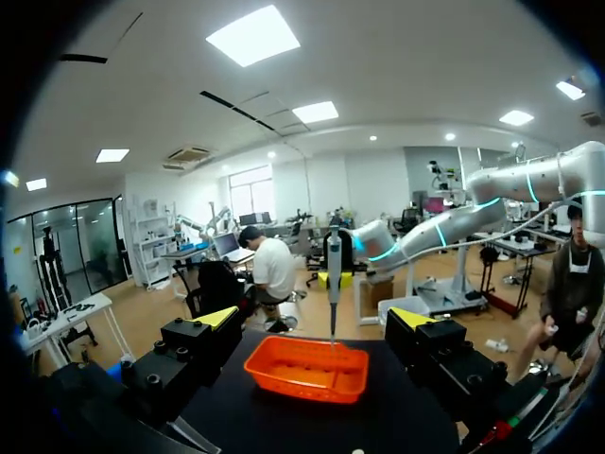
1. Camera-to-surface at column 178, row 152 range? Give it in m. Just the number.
2.97
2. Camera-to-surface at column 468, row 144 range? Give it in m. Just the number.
3.61
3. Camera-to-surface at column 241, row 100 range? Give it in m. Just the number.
1.95
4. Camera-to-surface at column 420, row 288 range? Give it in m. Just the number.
2.08
